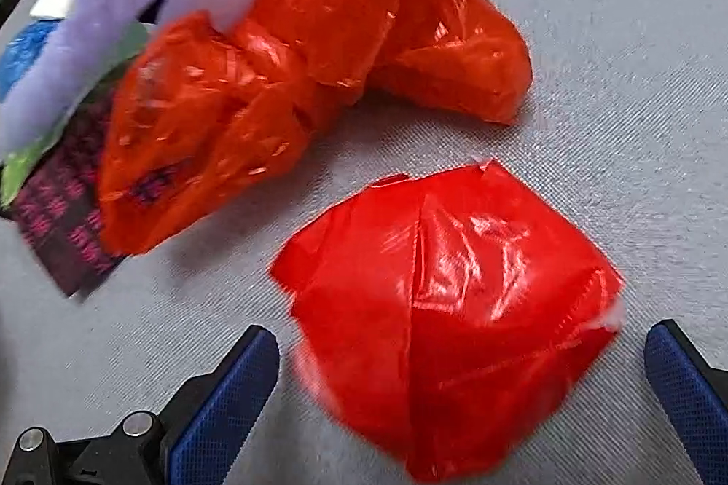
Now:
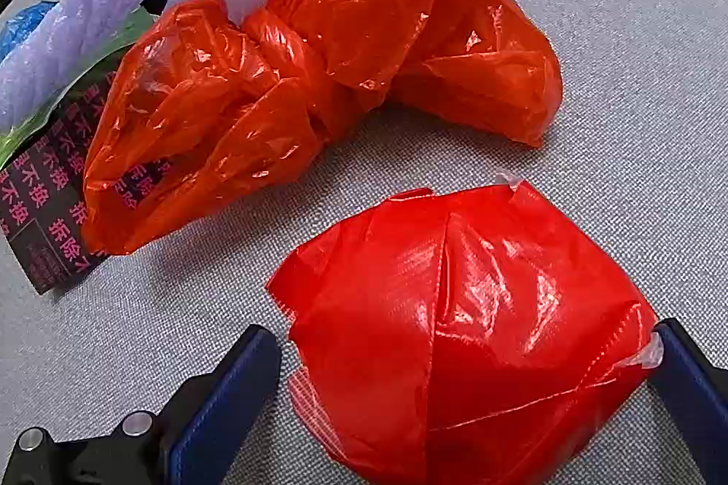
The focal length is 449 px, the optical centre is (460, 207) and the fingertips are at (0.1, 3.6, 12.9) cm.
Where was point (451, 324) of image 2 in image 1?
[426, 296]
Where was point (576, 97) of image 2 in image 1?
[549, 73]
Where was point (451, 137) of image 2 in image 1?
[430, 121]
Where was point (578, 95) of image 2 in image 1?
[551, 70]
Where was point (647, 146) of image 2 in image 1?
[620, 117]
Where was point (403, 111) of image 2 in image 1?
[383, 99]
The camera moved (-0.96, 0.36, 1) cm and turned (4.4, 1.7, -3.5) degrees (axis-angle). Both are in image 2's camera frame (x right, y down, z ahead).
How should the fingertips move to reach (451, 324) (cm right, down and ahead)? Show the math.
Same point in image 1: (426, 296)
Lens distortion: small
With the camera's turn undone = (426, 296) rotated by (-4.4, -1.7, 3.5) degrees = (405, 330)
Shift in x = 405 - 451 = -46 px
Pixels from centre = 405 - 460 = -55 px
Depth = (focal length * move right - pixels from centre * move ahead) / shift = (449 * (-0.96) - (-55) * 1) / (-46) = (-431.04 - (-55)) / (-46) = -376.04 / (-46) = 8.2 cm
Right of the camera = (x - centre x) * depth / focal length = (451 - 460) * 8.2 / 449 = -0.2 cm
Down from the camera = (y - centre y) * depth / focal length = (324 - 207) * 8.2 / 449 = 2.1 cm
Offset = (right, down, depth) - fingertips = (-0.2, 2.1, 8.2) - (0.1, 3.6, 12.9) = (-0.3, -1.5, -4.7) cm
Between the fingers? no
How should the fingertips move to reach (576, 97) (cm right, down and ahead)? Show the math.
Same point in image 1: (549, 73)
Lens distortion: small
With the camera's turn undone = (549, 73) rotated by (-4.4, -1.7, 3.5) degrees = (540, 115)
Shift in x = 540 - 576 = -36 px
Pixels from centre = 540 - 460 = 80 px
Depth = (focal length * move right - pixels from centre * move ahead) / shift = (449 * (-0.96) - 80 * 1) / (-36) = (-431.04 - 80) / (-36) = -511.04 / (-36) = 14.2 cm
Right of the camera ≈ 3.8 cm
Down from the camera ≈ -3.6 cm
Offset = (right, down, depth) - fingertips = (3.8, -3.6, 14.2) - (0.1, 3.6, 12.9) = (3.7, -7.2, 1.3) cm
Between the fingers? no
